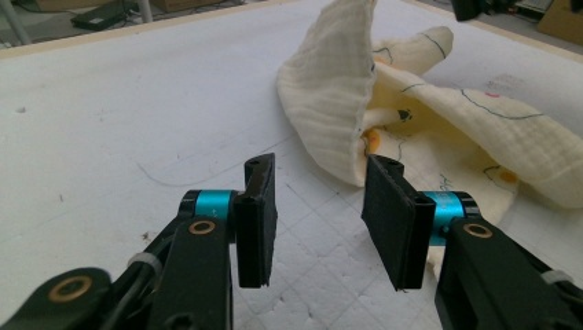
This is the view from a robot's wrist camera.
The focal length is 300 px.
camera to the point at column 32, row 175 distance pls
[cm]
17.4 cm.
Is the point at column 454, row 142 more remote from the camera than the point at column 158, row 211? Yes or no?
Yes
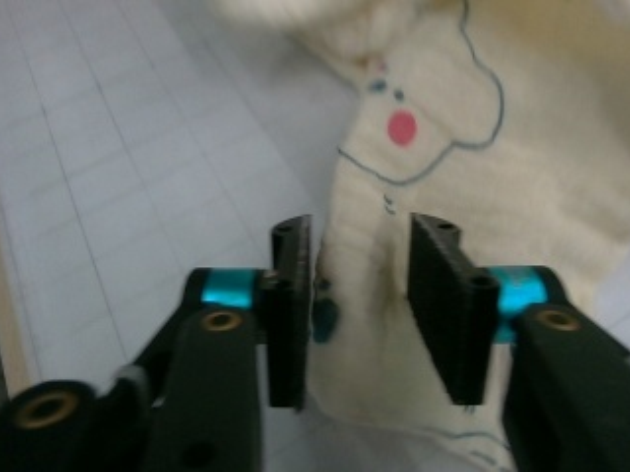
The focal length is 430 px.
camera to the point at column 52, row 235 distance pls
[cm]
14.6 cm.
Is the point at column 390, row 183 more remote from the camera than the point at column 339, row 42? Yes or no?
No
